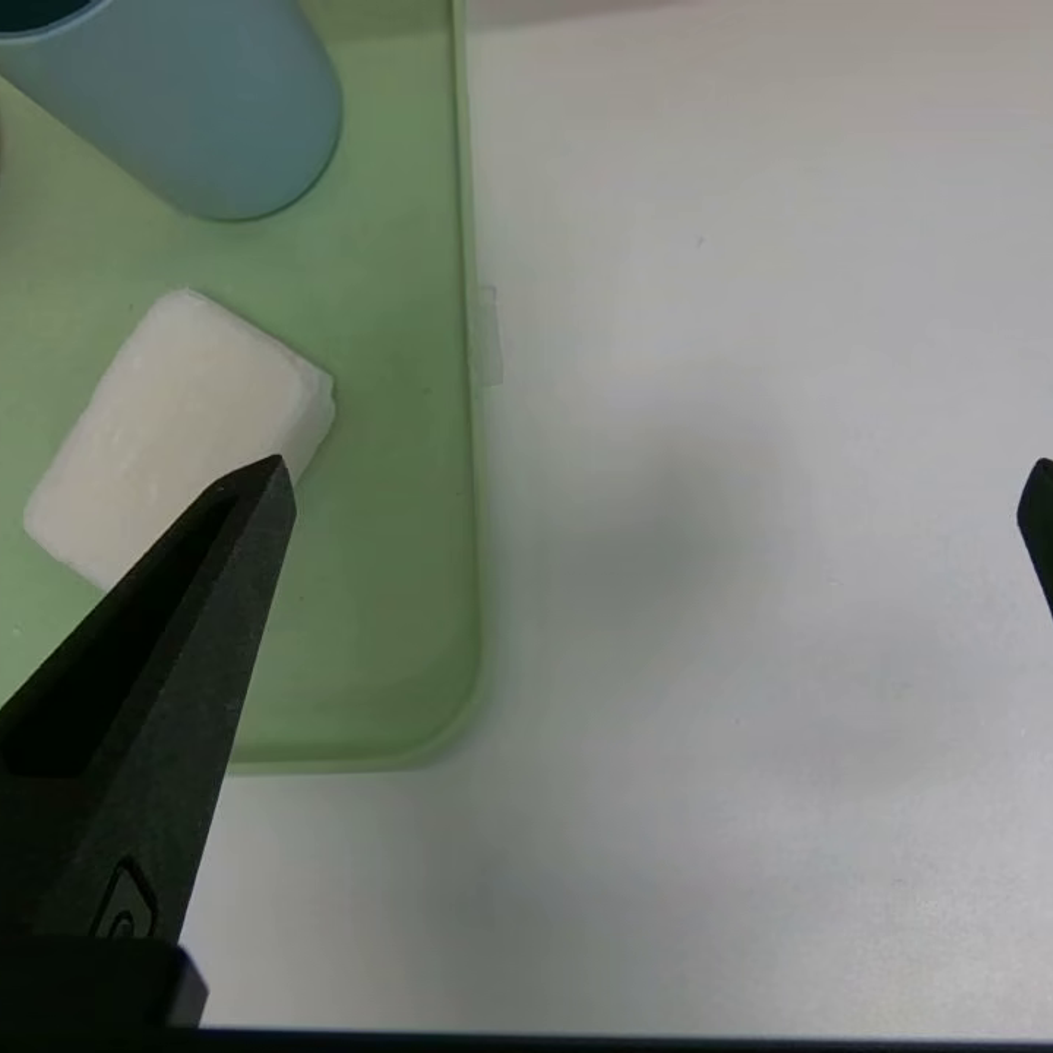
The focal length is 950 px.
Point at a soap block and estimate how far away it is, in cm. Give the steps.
Position in the image: (208, 399)
Opposite edges: (98, 586), (262, 332)
Span in pixels = sqrt((262 - 98)^2 + (586 - 332)^2) = 302 px
True span ≈ 8.4 cm
Distance = focal length * true span / span in pixels = 950 * 8.4 / 302 = 26.4 cm
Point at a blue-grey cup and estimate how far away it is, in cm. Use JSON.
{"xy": [189, 82], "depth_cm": 22.7}
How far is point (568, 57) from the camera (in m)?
0.30
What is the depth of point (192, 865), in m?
0.09
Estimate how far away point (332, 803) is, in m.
0.28
